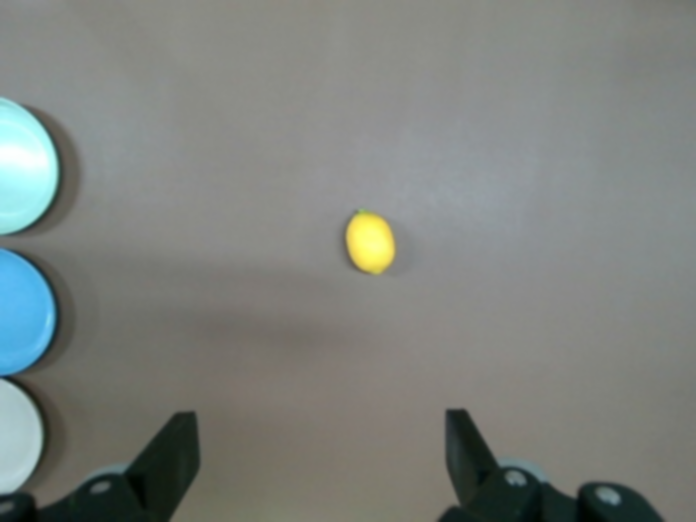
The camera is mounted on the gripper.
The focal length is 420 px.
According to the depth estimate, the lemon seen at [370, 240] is 0.57 metres from the camera.
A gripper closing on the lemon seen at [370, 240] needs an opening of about 0.07 metres.
